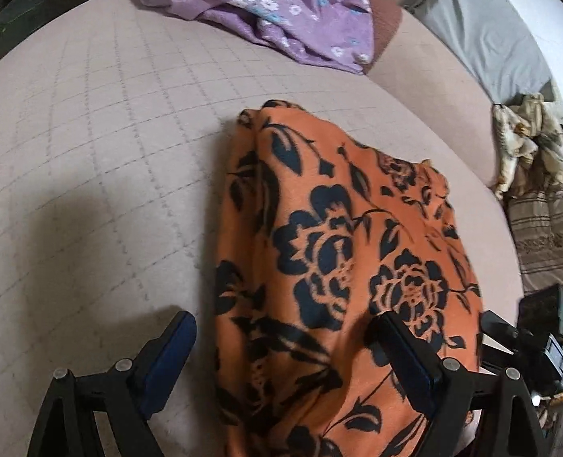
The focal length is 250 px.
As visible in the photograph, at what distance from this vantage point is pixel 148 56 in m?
0.189

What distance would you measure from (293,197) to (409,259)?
8.7 cm

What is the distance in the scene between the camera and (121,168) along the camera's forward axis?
0.134m

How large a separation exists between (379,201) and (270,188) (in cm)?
7.8

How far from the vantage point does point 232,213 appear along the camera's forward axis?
132 mm

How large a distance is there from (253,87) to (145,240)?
194mm

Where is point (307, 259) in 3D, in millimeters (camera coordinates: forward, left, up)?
(99, -11, -12)

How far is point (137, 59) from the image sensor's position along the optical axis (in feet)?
0.593

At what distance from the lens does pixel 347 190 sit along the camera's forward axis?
12.5 centimetres

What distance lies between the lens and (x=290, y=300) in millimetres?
93

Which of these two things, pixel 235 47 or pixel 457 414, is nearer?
pixel 457 414

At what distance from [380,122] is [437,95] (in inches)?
12.75

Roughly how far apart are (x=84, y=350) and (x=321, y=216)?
0.137 m

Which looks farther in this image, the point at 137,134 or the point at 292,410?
the point at 137,134

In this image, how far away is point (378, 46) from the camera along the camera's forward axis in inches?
16.24

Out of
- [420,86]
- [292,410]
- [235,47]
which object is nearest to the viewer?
[292,410]

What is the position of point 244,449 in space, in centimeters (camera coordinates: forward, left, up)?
(7.4, 1.7, -9.5)

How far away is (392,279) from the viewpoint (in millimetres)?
126

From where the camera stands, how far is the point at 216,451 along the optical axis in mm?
90

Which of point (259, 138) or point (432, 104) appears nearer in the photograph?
point (259, 138)

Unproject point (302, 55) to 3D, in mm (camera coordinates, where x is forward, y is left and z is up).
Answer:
(310, -31, 267)

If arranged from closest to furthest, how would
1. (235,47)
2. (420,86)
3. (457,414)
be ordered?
1. (457,414)
2. (235,47)
3. (420,86)

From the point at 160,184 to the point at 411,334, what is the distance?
16.0 cm
